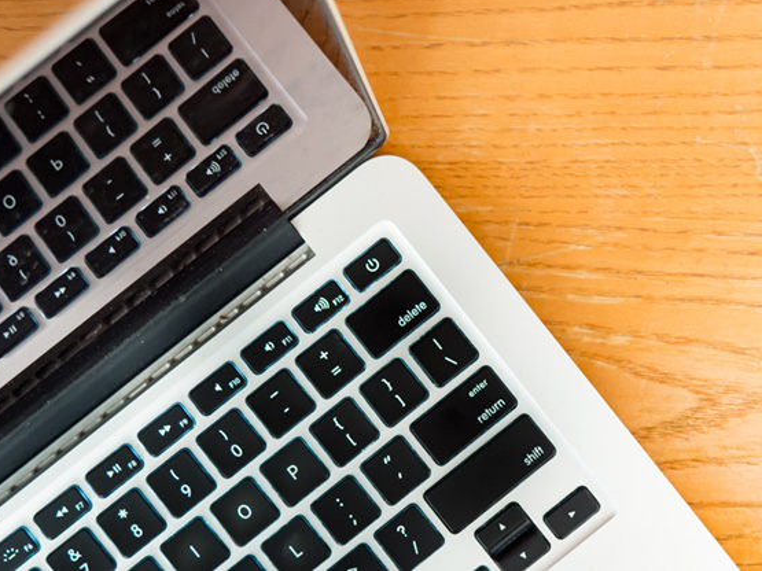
- Give me the depth of pixel [415, 435].
- About 0.376 m
- What distance is the black keyboard key at pixel [489, 474] from the camera at?
- About 0.375 m
- How far is pixel [287, 442] from where the picture was taken?
- About 0.376 m
- what is distance of pixel [276, 48] to the camera
- About 0.375 m
- I want to know how far pixel [396, 52] is from the camera.
- About 0.418 m
- Based on this photo, what's the distance between pixel [276, 48] and pixel [396, 52]?
- About 0.055 m
